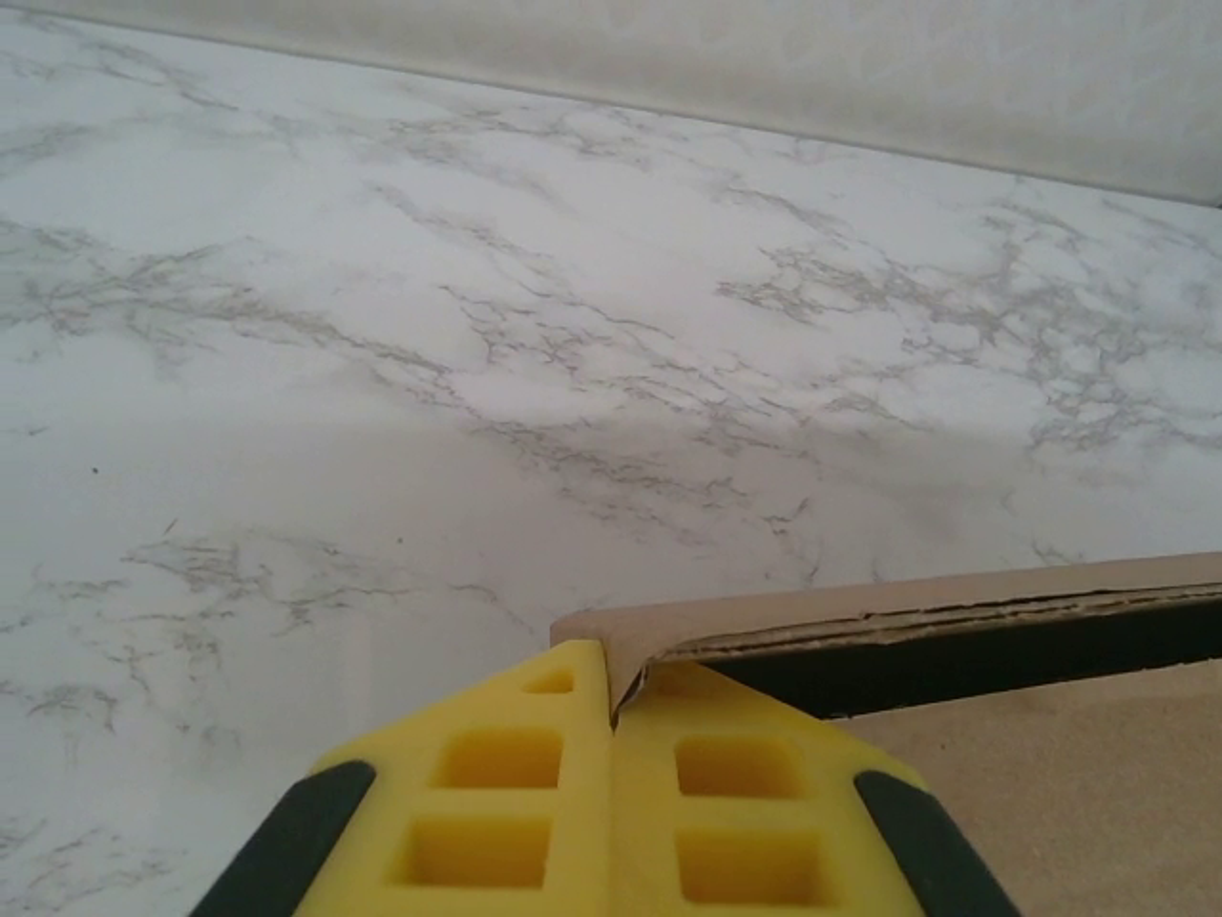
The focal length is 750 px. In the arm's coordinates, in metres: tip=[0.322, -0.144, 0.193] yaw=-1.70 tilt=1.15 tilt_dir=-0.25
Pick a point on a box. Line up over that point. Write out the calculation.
Box: pixel (1007, 736)
Spot straight below the gripper: (465, 861)
Error right in the picture ≈ 0.070 m
Error up in the picture ≈ 0.003 m
Picture right, in the arm's axes = (cos(yaw), sin(yaw)) = (cos(-1.70), sin(-1.70)) = (-0.129, -0.992)
Picture up, in the arm's axes = (-sin(yaw), cos(yaw)) = (0.992, -0.129)
Move = error right × picture right + error up × picture up = 0.070 × (-0.129, -0.992) + 0.003 × (0.992, -0.129) = (-0.006, -0.070) m
New position = tip + move = (0.322, -0.144) + (-0.006, -0.070) = (0.316, -0.214) m
Distance to move = √((-0.006)² + (-0.070)²) = 0.070 m
Already lined up (within 0.02 m)? 0.070 ≥ 0.02, so no
